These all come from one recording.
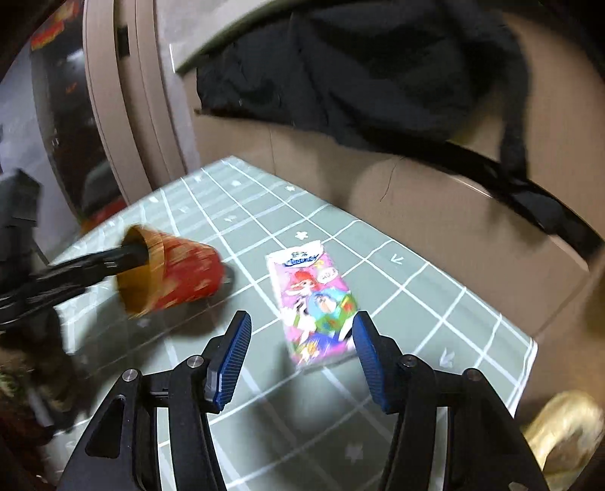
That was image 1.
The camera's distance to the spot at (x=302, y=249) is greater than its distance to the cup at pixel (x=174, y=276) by 2.4 in.
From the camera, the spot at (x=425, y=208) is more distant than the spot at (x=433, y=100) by 2.8 in.
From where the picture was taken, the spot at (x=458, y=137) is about 5.3 in away.
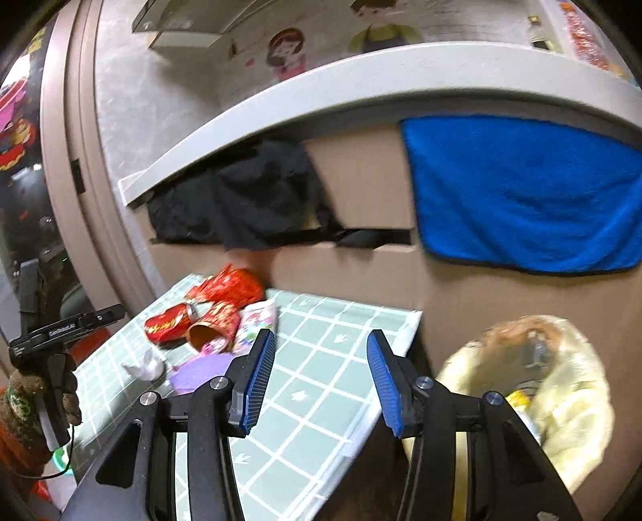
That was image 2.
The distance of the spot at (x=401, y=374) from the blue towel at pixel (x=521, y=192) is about 9.4 in.
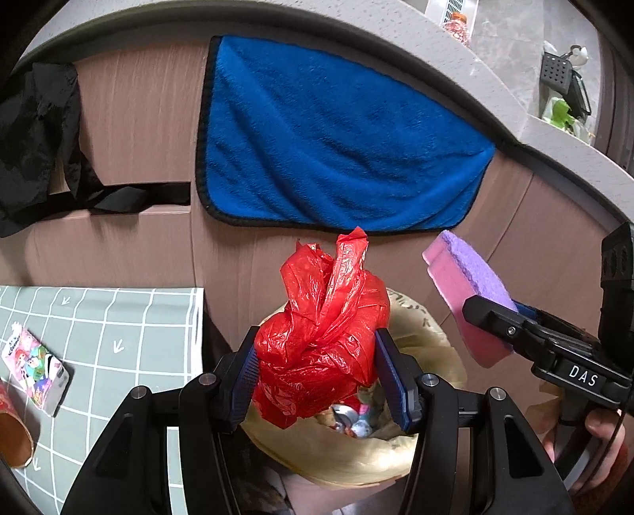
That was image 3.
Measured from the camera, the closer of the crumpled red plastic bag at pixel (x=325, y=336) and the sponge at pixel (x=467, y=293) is the crumpled red plastic bag.
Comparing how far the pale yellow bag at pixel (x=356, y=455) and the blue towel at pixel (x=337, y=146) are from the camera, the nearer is the pale yellow bag.
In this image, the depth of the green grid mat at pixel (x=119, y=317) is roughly 7.3 in.
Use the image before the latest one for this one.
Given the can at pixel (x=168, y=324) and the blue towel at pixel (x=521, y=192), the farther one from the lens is the can.
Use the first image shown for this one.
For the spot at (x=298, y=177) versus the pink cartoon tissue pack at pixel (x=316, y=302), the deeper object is the spot at (x=298, y=177).
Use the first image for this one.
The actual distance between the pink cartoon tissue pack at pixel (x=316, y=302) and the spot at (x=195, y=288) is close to 3.8 in.
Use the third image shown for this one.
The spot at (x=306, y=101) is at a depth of 6.4 in.
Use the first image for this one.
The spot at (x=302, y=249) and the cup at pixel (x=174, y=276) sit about 4.4 in from each other.
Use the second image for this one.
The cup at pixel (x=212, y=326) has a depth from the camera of 12.2 in.
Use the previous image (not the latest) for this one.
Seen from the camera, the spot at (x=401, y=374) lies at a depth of 3.2 in.
